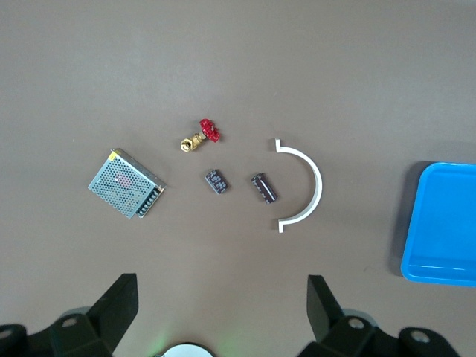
Operator: How far are the fingers' ends from the small dark component block @ <260, 181>?
Robot: Around 43.4 centimeters
